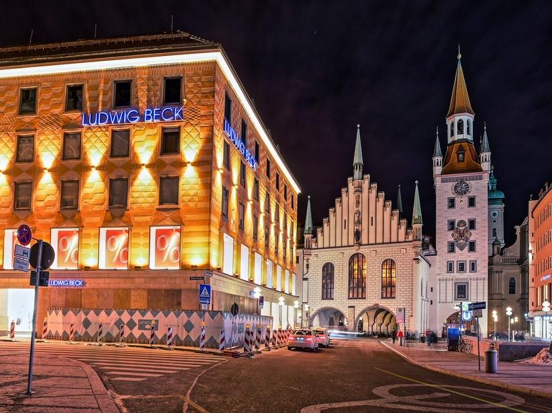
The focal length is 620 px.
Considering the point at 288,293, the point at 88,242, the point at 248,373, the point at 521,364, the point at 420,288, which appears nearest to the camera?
the point at 248,373

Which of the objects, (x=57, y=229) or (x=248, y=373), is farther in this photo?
(x=57, y=229)

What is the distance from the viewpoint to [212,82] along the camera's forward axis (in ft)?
116

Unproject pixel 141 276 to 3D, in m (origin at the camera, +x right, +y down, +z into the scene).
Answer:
(-7.43, 3.86, 34.75)

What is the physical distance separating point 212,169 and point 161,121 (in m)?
4.26

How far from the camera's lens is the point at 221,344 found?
90.9 feet

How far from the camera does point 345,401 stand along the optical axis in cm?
1222

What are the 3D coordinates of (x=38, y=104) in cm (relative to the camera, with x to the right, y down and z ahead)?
(-1418, -612, 3787)

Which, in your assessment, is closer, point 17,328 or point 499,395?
point 499,395

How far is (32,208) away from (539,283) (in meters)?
50.6

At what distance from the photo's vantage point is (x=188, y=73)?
35.9 m

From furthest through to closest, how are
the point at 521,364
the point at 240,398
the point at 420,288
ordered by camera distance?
the point at 420,288 > the point at 521,364 > the point at 240,398

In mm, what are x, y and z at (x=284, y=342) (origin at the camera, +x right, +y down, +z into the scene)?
(514, 8178, 37355)

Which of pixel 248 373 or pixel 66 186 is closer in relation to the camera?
pixel 248 373

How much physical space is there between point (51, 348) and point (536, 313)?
53431 mm

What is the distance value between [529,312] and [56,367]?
6265cm

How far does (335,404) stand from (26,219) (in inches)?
1190

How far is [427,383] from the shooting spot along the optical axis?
1649 cm

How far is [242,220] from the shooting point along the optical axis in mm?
43039

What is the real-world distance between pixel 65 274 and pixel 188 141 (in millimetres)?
10369

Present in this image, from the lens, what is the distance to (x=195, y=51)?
3519cm

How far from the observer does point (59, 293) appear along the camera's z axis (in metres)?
36.0

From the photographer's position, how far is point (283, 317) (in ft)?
189
